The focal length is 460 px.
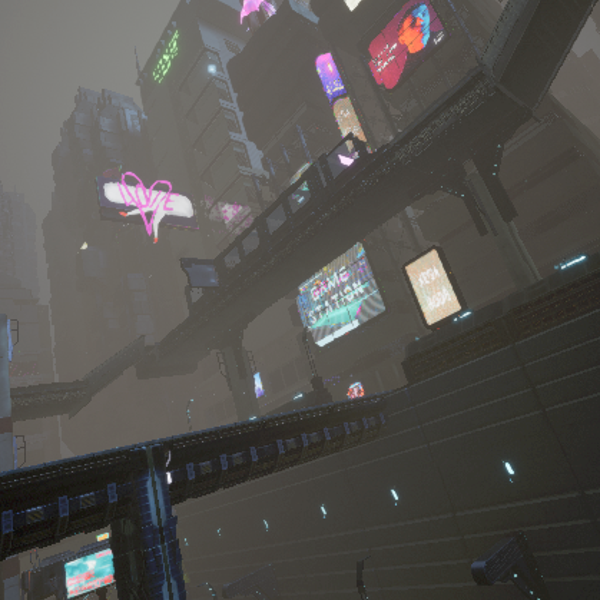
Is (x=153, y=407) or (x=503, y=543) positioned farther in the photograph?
(x=153, y=407)

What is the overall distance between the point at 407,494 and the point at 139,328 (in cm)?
6189

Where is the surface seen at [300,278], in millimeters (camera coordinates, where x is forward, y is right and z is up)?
(36267, 76, 1798)

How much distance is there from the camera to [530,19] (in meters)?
19.5

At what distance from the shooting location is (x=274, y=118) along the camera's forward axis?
50.1 metres

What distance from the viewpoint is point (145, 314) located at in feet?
260

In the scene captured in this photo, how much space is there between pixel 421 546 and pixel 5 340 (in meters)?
32.6

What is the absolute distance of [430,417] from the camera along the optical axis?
73.0 ft

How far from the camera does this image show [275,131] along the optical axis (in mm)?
50615

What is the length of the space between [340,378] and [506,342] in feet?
80.5

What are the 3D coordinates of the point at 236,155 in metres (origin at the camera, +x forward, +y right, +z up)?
(63.69, -8.70, 20.40)

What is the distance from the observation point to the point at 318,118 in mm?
46454

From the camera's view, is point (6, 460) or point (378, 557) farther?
point (6, 460)

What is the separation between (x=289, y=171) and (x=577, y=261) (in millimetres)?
30733

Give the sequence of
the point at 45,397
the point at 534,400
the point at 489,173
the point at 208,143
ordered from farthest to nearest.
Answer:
the point at 208,143, the point at 45,397, the point at 489,173, the point at 534,400

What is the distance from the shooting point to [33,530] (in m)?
13.5

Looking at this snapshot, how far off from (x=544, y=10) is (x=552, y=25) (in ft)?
3.80

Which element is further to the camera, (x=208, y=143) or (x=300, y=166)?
(x=208, y=143)

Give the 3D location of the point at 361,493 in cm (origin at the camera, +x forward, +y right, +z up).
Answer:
(2572, 346, -1056)

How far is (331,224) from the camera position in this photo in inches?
1148

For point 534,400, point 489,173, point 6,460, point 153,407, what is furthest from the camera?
point 153,407

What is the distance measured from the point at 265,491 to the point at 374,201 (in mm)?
20730

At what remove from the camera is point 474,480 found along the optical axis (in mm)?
20748
